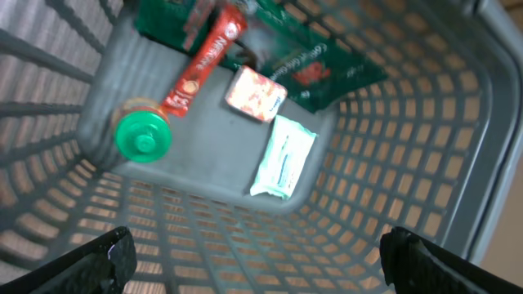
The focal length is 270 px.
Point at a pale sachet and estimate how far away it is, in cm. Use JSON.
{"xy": [281, 157], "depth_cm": 40.7}
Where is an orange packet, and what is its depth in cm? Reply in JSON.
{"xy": [255, 93], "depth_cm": 36.1}
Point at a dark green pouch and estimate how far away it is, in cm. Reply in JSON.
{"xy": [328, 69], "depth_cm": 34.1}
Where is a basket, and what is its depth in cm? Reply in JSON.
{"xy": [425, 122], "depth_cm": 33.4}
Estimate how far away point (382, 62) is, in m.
0.31
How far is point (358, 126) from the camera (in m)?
0.42
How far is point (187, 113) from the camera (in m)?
0.36
